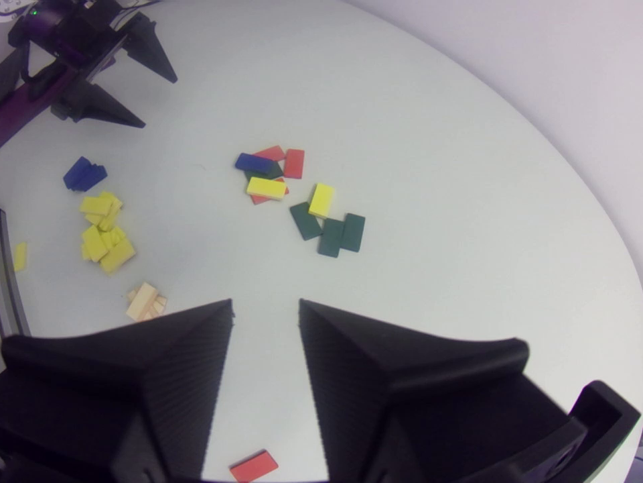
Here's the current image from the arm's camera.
How far does the camera sit from the spot at 363,170? Tell me briefly.
Roughly 0.377 metres.
Which sits further from the lens, the spot at 49,105 or the spot at 94,177? Tell me briefly.
The spot at 49,105 is deeper.
Distance from the spot at 495,147 to the spot at 363,170? Tell me briefly.
Somewhere around 0.253 metres.
The spot at 495,147 — depth? Tell me briefly.
The camera is 0.430 metres from the spot at 495,147.
Please tell me the depth of the spot at 80,215 as seen from the camera. Tell me briefly.
0.310 metres from the camera.
